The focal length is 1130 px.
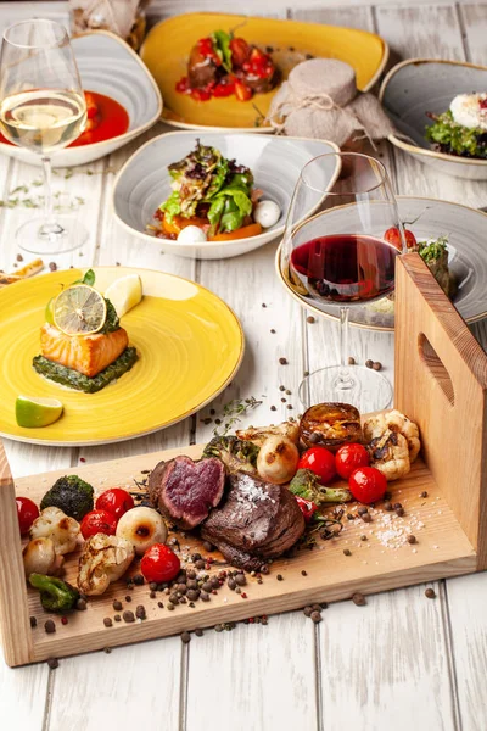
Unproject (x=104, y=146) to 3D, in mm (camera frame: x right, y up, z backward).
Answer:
(-412, 646, -3332)

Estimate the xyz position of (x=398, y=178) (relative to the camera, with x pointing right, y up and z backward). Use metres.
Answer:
(0.47, 0.56, -3.41)

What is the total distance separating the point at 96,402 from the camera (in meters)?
2.53

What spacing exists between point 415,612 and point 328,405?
1.60 feet

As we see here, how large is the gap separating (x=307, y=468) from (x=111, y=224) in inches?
52.9

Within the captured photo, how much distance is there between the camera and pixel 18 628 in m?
1.86

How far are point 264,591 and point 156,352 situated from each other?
2.85 feet

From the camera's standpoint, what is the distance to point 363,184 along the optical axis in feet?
7.32

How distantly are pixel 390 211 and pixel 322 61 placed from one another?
4.46 feet

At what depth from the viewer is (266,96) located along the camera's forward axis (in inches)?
147

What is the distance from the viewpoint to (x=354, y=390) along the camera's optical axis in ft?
8.53

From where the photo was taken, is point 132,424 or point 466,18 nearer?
point 132,424

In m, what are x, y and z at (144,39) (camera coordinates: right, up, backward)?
(-0.35, 1.15, -4.00)

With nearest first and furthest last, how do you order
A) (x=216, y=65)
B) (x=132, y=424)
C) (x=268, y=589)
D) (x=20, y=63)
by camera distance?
(x=268, y=589) → (x=132, y=424) → (x=20, y=63) → (x=216, y=65)

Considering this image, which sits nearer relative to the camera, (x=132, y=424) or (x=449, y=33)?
(x=132, y=424)

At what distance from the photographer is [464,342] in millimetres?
1960

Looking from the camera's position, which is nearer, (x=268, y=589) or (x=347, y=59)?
(x=268, y=589)

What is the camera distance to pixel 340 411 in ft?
7.50

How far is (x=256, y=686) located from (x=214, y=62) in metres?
2.39

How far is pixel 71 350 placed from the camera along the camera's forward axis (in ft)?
8.38

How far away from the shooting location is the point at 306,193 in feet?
7.43

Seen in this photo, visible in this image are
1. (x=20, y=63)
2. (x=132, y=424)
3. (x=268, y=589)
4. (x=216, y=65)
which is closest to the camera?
(x=268, y=589)

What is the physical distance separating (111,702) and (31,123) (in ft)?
5.39
